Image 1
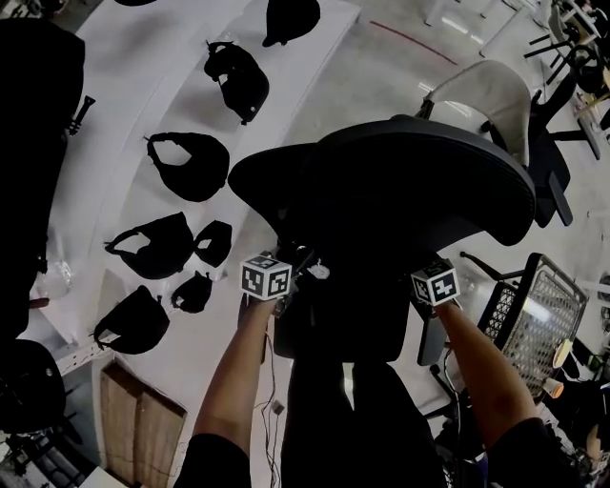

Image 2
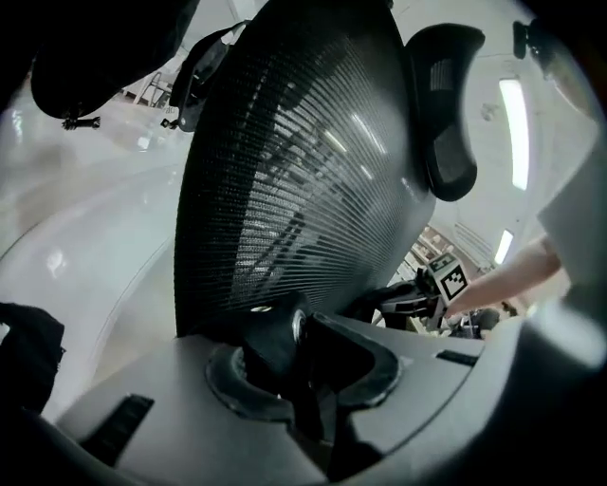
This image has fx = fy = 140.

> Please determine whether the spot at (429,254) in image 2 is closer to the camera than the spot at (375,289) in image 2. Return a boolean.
false
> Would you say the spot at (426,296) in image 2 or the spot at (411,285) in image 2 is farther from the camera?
the spot at (411,285) in image 2
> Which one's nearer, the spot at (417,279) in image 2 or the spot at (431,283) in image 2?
the spot at (431,283) in image 2
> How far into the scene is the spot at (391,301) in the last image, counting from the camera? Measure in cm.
25.0 centimetres
